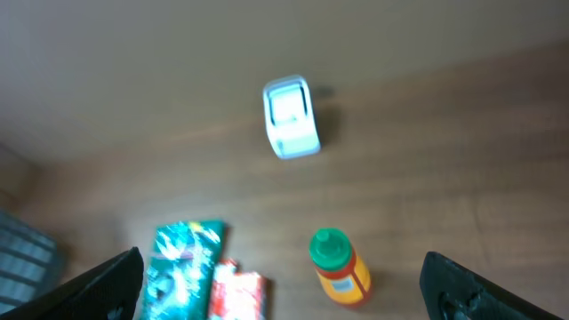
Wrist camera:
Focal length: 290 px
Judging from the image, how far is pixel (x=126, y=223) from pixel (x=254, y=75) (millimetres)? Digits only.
415
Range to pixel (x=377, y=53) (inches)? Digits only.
22.2
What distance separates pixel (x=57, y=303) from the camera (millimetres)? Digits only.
61
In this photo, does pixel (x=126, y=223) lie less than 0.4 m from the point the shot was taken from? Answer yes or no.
No
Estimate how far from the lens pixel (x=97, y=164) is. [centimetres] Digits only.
77.4
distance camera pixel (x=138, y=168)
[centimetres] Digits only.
70.5
